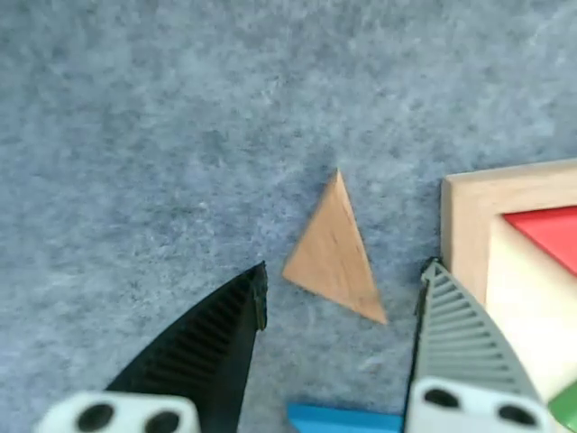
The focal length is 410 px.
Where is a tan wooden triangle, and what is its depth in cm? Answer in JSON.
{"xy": [335, 253], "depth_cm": 11.1}
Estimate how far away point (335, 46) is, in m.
0.099
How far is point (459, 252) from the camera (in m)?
0.110
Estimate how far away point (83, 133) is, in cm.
10.8
